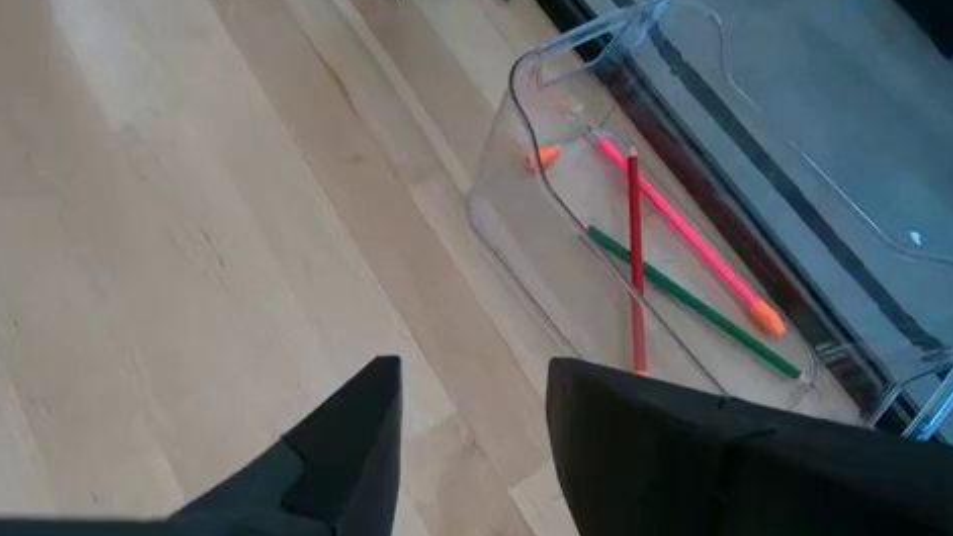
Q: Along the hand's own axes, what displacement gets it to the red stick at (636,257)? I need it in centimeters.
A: 13.1 centimeters right, 7.7 centimeters down, 30.7 centimeters forward
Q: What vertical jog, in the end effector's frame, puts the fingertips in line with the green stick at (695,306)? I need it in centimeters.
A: 10.5 centimeters down
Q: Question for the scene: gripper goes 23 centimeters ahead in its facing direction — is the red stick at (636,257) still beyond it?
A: yes
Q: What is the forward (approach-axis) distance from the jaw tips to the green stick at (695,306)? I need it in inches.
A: about 11.7 inches
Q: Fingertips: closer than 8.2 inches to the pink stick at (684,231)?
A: no
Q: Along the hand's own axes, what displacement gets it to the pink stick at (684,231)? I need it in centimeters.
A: 17.1 centimeters right, 6.7 centimeters down, 33.4 centimeters forward
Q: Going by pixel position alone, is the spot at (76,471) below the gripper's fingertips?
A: yes
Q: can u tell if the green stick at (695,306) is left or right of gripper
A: right
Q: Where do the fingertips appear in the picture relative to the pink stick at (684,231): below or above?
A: below
